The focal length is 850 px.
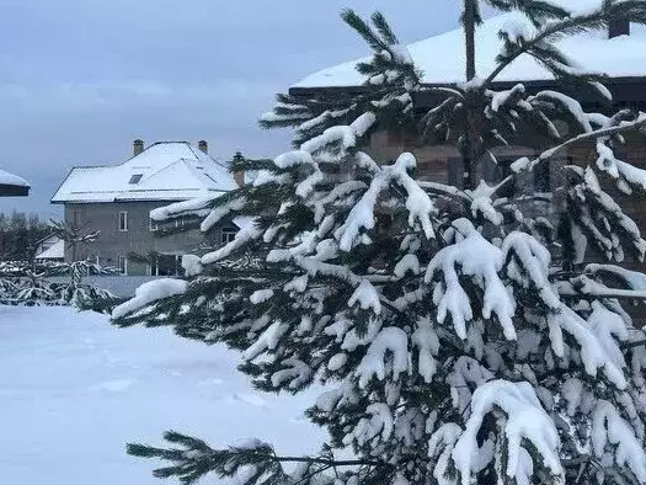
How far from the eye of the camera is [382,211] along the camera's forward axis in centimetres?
419

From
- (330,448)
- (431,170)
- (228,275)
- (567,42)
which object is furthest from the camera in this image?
(567,42)

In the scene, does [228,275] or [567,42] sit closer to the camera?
[228,275]

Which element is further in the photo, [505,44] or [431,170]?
[431,170]

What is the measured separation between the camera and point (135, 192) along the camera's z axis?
42507 millimetres

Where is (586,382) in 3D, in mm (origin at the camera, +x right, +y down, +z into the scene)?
(1246, 664, 3973)

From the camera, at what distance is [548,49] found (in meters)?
4.42

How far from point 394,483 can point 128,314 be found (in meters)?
1.48

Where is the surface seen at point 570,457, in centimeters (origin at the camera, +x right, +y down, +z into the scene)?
(121, 105, 412)

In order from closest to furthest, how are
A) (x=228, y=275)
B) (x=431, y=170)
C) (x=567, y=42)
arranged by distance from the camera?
(x=228, y=275), (x=431, y=170), (x=567, y=42)

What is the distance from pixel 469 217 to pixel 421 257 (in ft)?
1.03

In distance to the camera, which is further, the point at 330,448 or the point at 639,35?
the point at 639,35

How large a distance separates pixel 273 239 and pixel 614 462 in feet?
6.23

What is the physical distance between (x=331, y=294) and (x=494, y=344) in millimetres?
847

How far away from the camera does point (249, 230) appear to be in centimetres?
403

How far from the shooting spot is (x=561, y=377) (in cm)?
410

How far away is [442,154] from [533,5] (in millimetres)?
3228

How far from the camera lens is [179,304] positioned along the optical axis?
3.90m

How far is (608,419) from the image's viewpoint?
12.4 ft

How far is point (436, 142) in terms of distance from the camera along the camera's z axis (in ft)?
16.2

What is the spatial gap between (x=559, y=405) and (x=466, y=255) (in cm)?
90

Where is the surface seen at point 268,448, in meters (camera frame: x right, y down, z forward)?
(-0.26, 1.02, 4.40)

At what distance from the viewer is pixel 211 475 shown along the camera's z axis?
627cm
